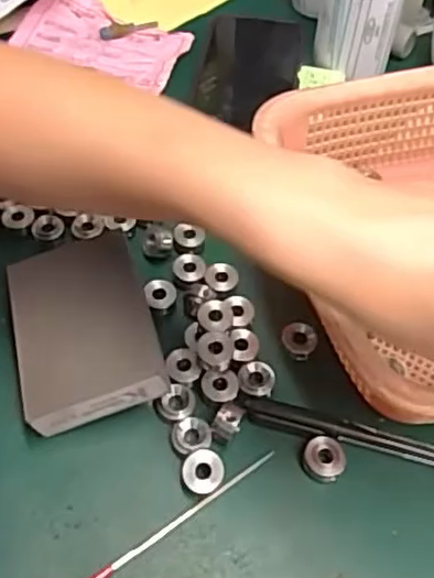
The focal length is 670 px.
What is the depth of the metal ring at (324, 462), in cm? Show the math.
Edges: (323, 436), (323, 482)
Real size ≈ 2.3 cm
Size in the image = 482 − 436 = 46 px
Distance = focal length × real size ÷ size in the image = 670 × 2.3 ÷ 46 = 33.5 cm
